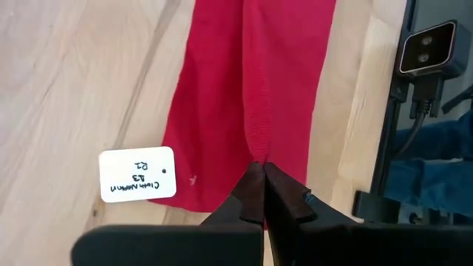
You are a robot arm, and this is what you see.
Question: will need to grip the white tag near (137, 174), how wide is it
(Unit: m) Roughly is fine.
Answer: Just about 0.05 meters.

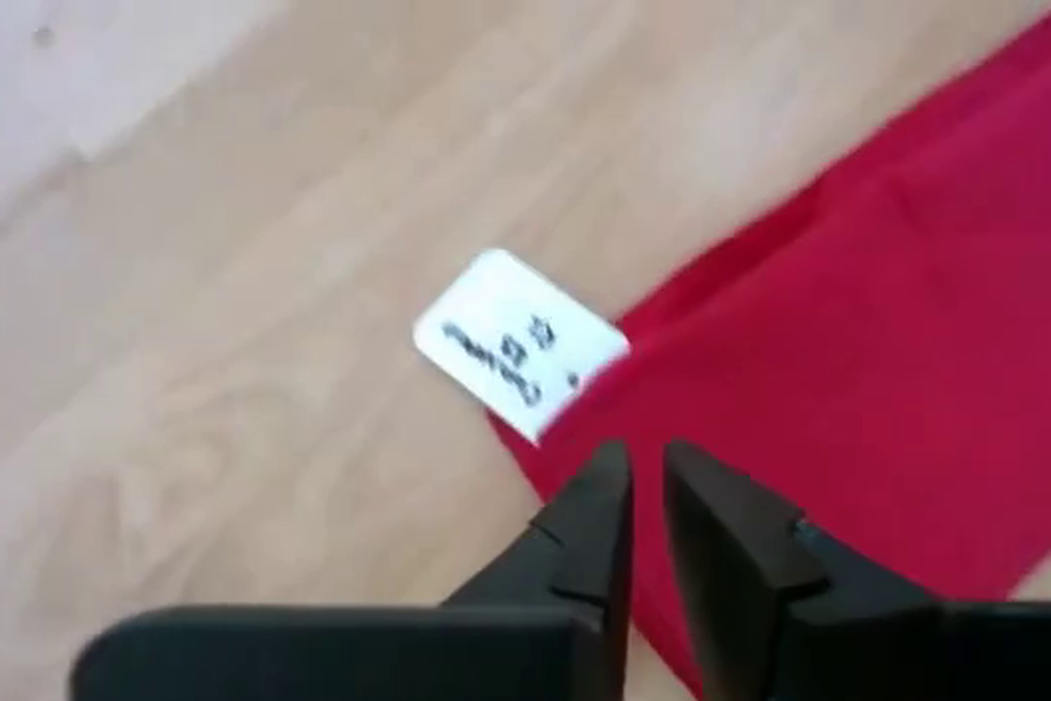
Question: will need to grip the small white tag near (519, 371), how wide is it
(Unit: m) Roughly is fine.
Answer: Just about 0.05 meters.

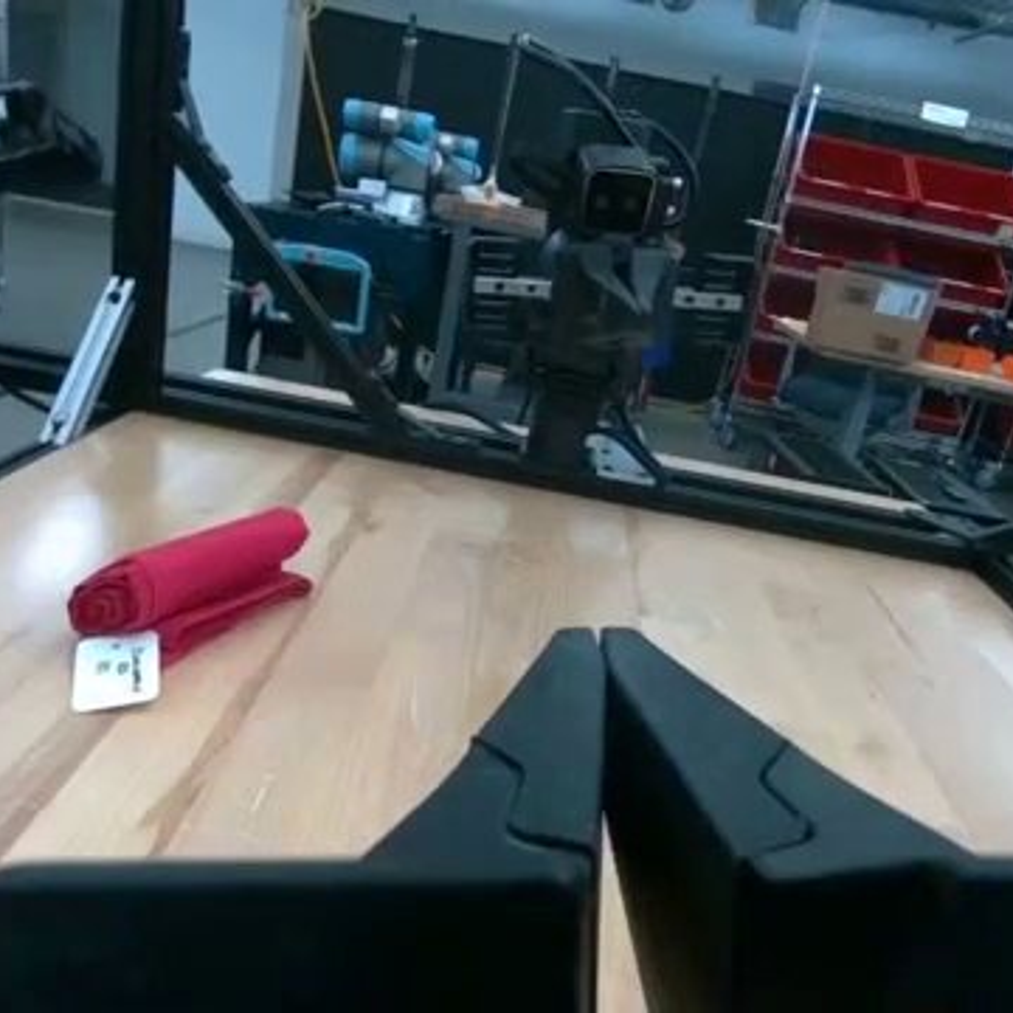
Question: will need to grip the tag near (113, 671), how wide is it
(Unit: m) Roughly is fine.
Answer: Just about 0.03 meters.

